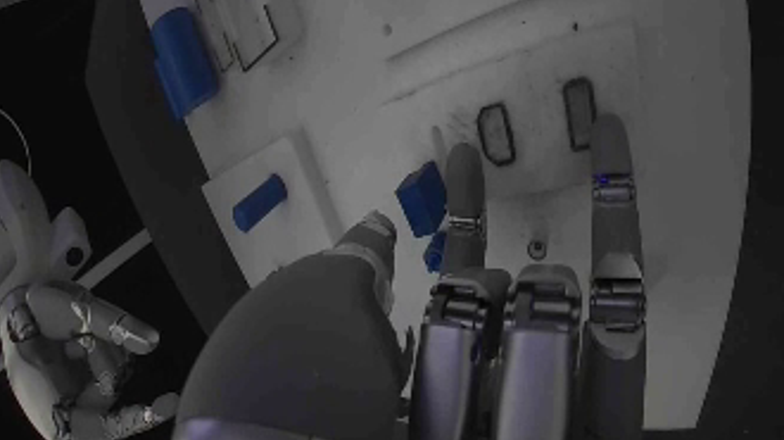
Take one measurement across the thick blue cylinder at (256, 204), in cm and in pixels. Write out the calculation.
True size ≈ 3.9 cm
Edge pixels: (235, 223), (282, 183)
Size in pixels = sqrt((282 - 235)^2 + (223 - 183)^2) = 62 px
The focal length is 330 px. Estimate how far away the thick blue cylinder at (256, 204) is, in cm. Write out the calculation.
Depth = focal length * true size / size in pixels = 330 * 3.9 / 62 = 20.8 cm
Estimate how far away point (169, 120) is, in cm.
29.5
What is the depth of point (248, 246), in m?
0.279
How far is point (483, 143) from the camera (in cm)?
14.2
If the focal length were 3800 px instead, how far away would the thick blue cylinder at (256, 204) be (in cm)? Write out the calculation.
Depth = focal length * true size / size in pixels = 3800 * 3.9 / 62 = 239.0 cm
